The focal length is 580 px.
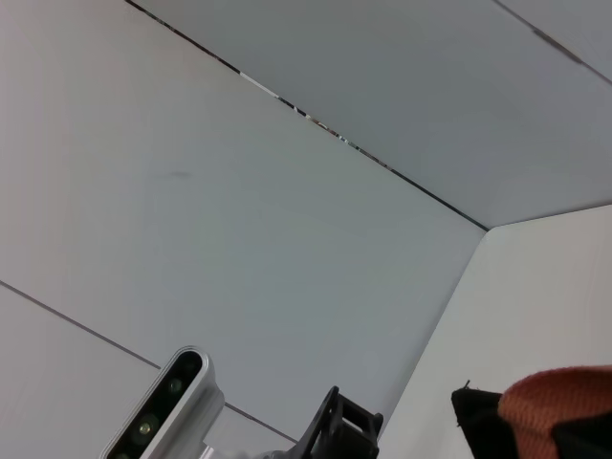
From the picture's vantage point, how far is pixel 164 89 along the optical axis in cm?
77.7

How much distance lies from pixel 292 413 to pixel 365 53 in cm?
47.4

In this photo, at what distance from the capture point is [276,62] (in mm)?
719

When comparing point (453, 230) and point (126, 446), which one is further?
point (453, 230)

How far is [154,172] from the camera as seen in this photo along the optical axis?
766mm

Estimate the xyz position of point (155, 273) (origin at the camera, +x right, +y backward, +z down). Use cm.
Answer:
(-20.5, -75.6, 5.4)

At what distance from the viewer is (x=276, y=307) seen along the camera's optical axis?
31.01 inches

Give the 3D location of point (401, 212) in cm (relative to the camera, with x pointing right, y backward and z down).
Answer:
(12.8, -83.5, -2.7)

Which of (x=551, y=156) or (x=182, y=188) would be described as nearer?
(x=551, y=156)

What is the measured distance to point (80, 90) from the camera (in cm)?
75.4

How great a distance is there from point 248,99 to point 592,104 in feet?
1.496

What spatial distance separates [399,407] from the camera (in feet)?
2.609

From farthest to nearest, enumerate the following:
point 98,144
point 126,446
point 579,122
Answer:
point 98,144, point 579,122, point 126,446

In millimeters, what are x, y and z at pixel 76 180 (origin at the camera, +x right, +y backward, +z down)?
(-301, -745, -66)

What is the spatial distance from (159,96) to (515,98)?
0.464 meters

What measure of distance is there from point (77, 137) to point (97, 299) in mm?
210

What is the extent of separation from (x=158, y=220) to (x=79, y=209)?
96 millimetres

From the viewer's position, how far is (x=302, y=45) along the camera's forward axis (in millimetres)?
649

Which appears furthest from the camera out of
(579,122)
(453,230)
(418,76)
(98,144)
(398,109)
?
(453,230)

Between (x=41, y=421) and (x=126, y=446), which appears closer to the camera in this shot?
(x=126, y=446)

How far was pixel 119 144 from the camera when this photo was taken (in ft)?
2.491

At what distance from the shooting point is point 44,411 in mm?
715

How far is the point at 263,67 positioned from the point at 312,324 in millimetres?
349
